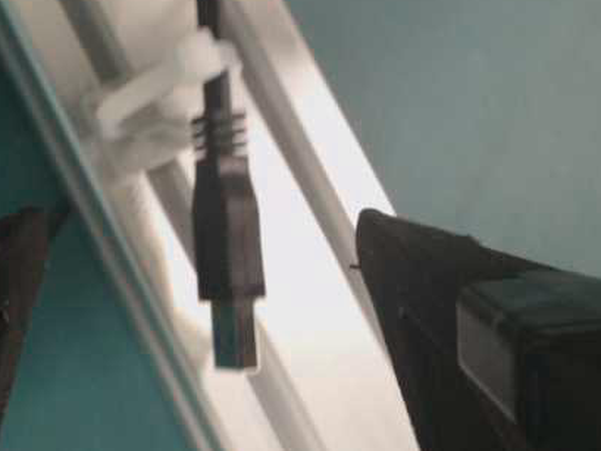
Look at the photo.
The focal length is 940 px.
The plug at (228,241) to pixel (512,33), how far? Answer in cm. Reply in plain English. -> ~13.4 cm
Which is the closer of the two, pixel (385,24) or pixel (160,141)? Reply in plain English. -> Pixel (160,141) is closer.
